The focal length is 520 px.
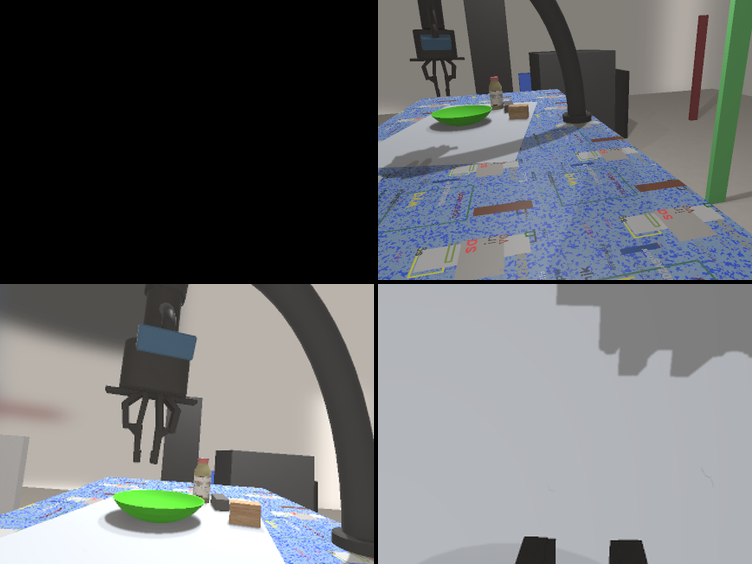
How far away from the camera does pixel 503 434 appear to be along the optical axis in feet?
0.805

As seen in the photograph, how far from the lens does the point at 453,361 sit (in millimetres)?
234

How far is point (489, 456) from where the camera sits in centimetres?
25.0

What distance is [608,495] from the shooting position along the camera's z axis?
0.256 metres

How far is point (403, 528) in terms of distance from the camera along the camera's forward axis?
0.265m

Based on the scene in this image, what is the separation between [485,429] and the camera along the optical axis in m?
0.245

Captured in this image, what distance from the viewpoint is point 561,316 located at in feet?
0.739
